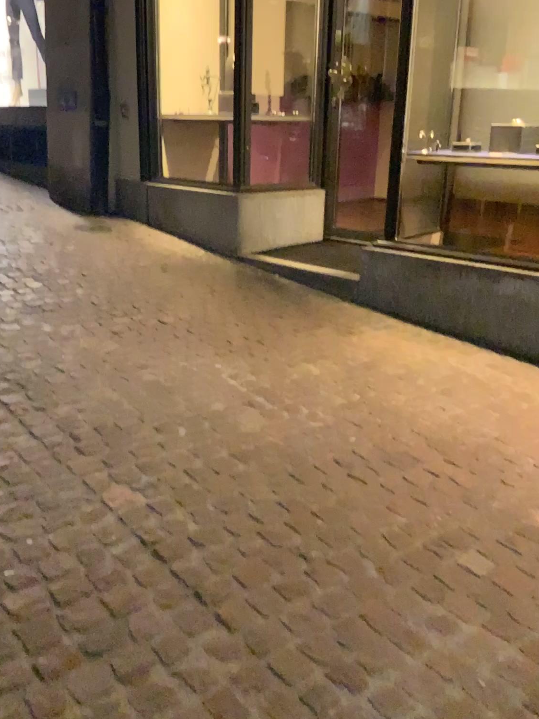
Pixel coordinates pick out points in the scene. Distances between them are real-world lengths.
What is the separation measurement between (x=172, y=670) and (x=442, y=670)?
64 cm

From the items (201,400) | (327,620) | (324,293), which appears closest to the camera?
(327,620)

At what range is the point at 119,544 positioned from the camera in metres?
2.18

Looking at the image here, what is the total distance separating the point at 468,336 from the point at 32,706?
3.13 metres

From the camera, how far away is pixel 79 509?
7.65 ft

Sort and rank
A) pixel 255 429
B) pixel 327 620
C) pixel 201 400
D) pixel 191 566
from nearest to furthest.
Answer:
pixel 327 620 → pixel 191 566 → pixel 255 429 → pixel 201 400

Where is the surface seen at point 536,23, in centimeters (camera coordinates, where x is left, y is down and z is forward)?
(-152, -192, 443)

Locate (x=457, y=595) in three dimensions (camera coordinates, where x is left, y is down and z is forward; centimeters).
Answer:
(-51, 64, 210)

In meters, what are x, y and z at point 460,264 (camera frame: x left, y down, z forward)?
(-1.04, -0.52, 4.18)

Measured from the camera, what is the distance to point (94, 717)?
1.59m

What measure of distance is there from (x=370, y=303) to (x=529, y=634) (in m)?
2.85

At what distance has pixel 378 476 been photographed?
8.74ft

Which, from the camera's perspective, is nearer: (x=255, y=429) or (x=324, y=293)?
(x=255, y=429)

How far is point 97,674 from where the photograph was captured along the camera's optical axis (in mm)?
1711

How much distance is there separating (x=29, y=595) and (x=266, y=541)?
2.26ft

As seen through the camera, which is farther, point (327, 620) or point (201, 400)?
point (201, 400)

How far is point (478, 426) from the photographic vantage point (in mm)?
3128

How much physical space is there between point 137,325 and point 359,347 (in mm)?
1159

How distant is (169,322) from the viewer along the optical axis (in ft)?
13.4

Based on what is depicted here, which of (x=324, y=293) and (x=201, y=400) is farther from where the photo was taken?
(x=324, y=293)

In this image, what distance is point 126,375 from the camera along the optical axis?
3.31 m

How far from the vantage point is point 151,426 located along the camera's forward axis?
288 centimetres

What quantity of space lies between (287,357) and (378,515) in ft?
4.56
